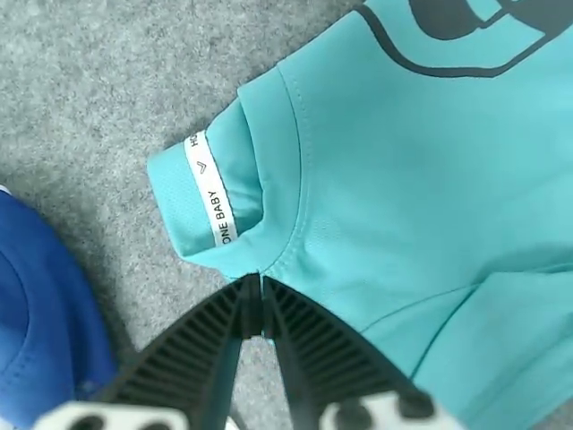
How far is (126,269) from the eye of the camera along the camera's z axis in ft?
0.671

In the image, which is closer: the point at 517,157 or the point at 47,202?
the point at 517,157

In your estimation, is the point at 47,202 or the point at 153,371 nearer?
the point at 153,371

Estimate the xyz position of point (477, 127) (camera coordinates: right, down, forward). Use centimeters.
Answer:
(8.6, -3.9, 18.0)

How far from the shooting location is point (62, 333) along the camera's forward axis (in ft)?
0.551

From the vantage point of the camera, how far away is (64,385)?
0.162 meters

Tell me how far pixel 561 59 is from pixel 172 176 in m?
0.176

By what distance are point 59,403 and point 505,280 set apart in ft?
0.647

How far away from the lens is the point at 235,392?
0.681ft

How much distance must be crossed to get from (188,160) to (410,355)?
0.139m

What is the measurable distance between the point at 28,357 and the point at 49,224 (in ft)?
0.248

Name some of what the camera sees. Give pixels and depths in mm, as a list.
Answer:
- label (212, 202): 173 mm

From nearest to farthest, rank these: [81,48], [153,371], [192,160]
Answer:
[153,371]
[192,160]
[81,48]

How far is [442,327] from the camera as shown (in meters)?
0.193

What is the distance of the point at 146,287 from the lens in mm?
205

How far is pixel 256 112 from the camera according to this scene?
6.81 inches

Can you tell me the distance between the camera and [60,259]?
0.187m

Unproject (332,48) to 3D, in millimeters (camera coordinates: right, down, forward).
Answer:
(21, -75, 181)
